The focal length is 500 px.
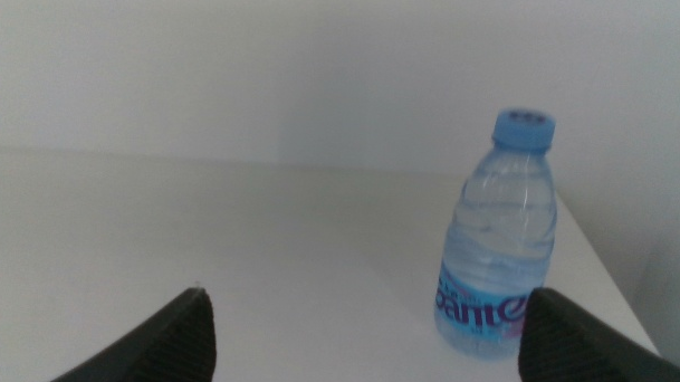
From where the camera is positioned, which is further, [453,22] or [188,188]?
[188,188]

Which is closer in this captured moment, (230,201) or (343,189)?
(230,201)

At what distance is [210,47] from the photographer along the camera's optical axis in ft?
1.72

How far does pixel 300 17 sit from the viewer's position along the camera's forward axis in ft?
1.66

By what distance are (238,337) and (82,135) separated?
14.25 inches

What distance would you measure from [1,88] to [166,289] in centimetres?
34.7

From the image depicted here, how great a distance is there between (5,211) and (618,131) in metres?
0.63

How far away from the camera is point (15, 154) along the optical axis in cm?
58.9

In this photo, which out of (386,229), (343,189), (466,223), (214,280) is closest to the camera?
(466,223)

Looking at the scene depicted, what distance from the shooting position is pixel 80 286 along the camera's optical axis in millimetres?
388

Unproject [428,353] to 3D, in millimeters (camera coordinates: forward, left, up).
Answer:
(345, -60, -111)

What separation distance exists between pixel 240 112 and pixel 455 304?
334mm

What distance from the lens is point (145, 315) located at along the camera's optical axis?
1.189ft

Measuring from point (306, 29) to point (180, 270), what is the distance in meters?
0.27

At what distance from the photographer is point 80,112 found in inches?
22.22

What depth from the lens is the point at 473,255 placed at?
31.4 cm

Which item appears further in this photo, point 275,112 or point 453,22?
point 275,112

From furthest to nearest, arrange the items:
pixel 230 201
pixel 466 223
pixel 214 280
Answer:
pixel 230 201
pixel 214 280
pixel 466 223

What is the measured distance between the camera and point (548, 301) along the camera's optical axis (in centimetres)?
10.6

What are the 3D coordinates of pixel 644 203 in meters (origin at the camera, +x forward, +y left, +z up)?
(0.592, -0.354, -0.015)

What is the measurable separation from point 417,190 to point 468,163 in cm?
7.1

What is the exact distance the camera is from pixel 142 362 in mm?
83

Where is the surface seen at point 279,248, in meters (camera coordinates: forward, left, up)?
(0.446, 0.054, -0.051)
